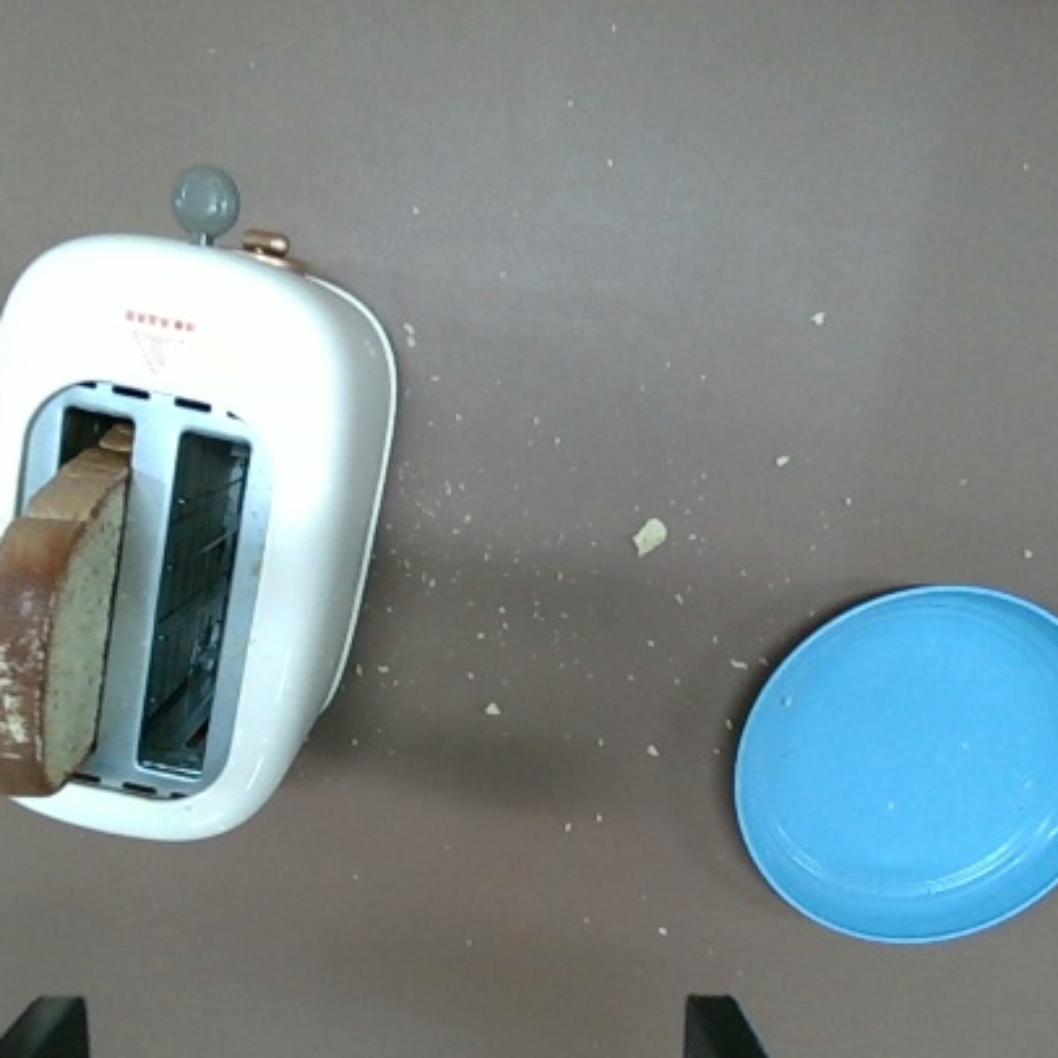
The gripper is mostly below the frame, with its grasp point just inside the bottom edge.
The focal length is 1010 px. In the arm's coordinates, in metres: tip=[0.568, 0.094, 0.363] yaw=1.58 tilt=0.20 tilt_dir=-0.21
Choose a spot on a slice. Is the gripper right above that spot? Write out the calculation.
Slice: at (61, 548)
Spot straight below the gripper: (463, 558)
Gap right in the picture ≈ -0.113 m
Gap up in the picture ≈ 0.049 m
Picture right, in the arm's axes = (cos(yaw), sin(yaw)) = (cos(1.58), sin(1.58)) = (-0.009, 1.000)
Picture up, in the arm's axes = (-sin(yaw), cos(yaw)) = (-1.000, -0.009)
Move = gap right × picture right + gap up × picture up = -0.113 × (-0.009, 1.000) + 0.049 × (-1.000, -0.009) = (-0.048, -0.113) m
Target = tip + move = (0.568, 0.094) + (-0.048, -0.113) = (0.520, -0.019) m
Distance to move = √((-0.048)² + (-0.113)²) = 0.123 m
Lined up (within 0.02 m)? 0.123 ≥ 0.02, so no
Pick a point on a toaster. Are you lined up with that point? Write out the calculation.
Toaster: at (241, 371)
Spot straight below the gripper: (463, 558)
Gap right in the picture ≈ -0.068 m
Gap up in the picture ≈ 0.099 m
Picture right, in the arm's axes = (cos(yaw), sin(yaw)) = (cos(1.58), sin(1.58)) = (-0.009, 1.000)
Picture up, in the arm's axes = (-sin(yaw), cos(yaw)) = (-1.000, -0.009)
Move = gap right × picture right + gap up × picture up = -0.068 × (-0.009, 1.000) + 0.099 × (-1.000, -0.009) = (-0.098, -0.069) m
Target = tip + move = (0.568, 0.094) + (-0.098, -0.069) = (0.470, 0.025) m
Distance to move = √((-0.098)² + (-0.069)²) = 0.120 m
Lined up (within 0.02 m)? 0.120 ≥ 0.02, so no
